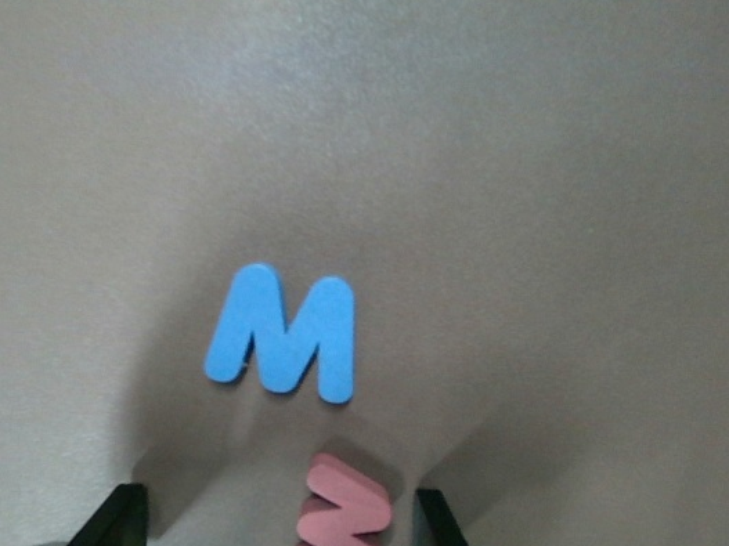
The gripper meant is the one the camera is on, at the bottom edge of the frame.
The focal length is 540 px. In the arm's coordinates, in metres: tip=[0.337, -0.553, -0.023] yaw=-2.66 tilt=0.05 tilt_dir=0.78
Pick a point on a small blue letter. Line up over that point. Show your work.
Small blue letter: at (255, 313)
Spot straight below the gripper: (279, 520)
Error right in the picture ≈ -0.001 m
Error up in the picture ≈ 0.067 m
Picture right, in the arm's axes = (cos(yaw), sin(yaw)) = (cos(-2.66), sin(-2.66)) = (-0.886, -0.463)
Picture up, in the arm's axes = (-sin(yaw), cos(yaw)) = (0.463, -0.886)
Move = error right · picture right + error up · picture up = -0.001 · (-0.886, -0.463) + 0.067 · (0.463, -0.886) = (0.032, -0.059) m
New position = tip + move = (0.337, -0.553) + (0.032, -0.059) = (0.369, -0.612) m
Length of the move = √(0.032² + (-0.059)²) = 0.067 m
Already lined up (within 0.02 m)? 0.067 ≥ 0.02, so no
